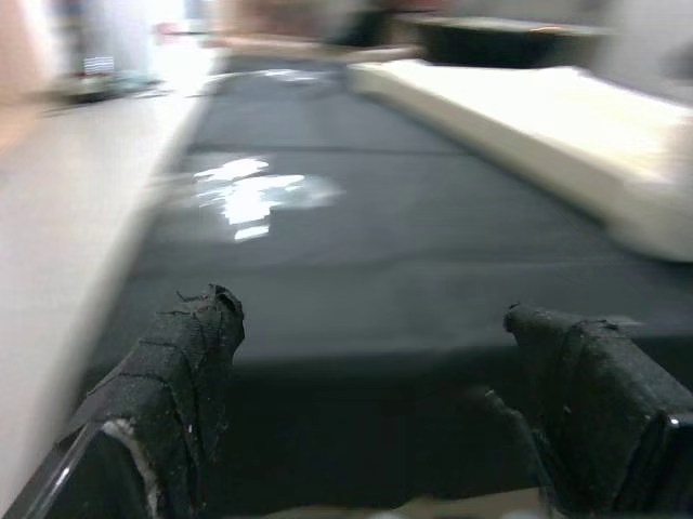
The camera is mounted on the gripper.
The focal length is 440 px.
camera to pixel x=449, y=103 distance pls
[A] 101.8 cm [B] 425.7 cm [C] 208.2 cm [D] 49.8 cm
D
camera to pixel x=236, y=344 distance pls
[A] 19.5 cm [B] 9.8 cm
B
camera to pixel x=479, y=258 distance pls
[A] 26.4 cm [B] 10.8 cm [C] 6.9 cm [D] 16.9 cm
A
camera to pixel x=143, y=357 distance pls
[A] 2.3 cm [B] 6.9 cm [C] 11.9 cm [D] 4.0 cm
B
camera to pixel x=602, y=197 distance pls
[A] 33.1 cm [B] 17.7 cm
A
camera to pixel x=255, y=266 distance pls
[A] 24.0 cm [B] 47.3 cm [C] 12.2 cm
A
